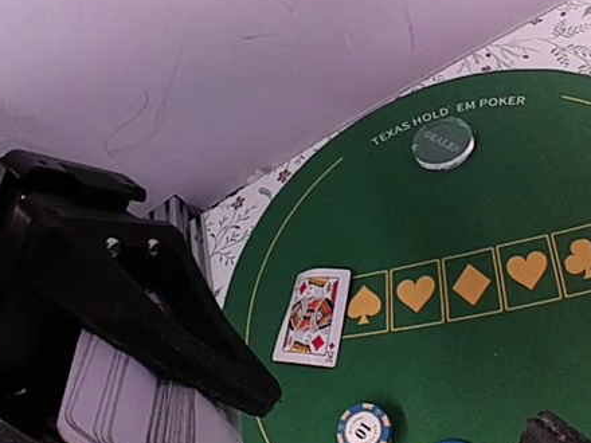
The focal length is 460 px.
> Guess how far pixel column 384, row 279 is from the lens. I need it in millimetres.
Approximately 373 mm
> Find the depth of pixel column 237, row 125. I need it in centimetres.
Approximately 55.9 cm
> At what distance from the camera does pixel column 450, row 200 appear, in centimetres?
Approximately 38.1 cm
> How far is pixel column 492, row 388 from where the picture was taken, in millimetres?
Approximately 279 mm
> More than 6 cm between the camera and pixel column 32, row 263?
Yes
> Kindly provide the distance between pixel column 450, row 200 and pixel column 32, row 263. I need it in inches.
Approximately 13.4 in
